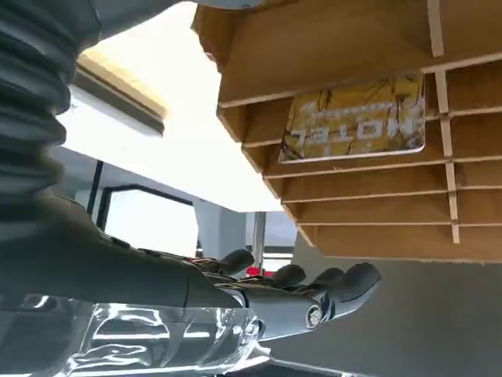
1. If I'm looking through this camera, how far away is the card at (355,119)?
12.4 centimeters
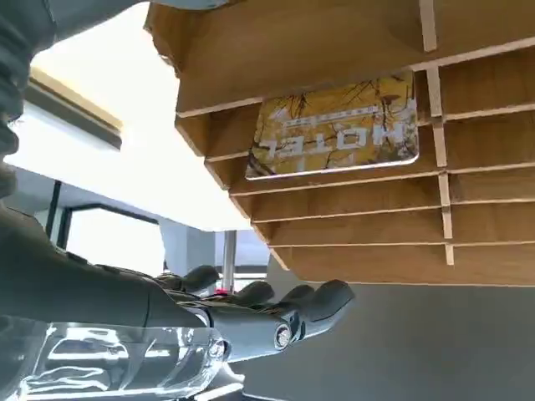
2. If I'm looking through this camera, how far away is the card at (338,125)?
11.3 centimeters
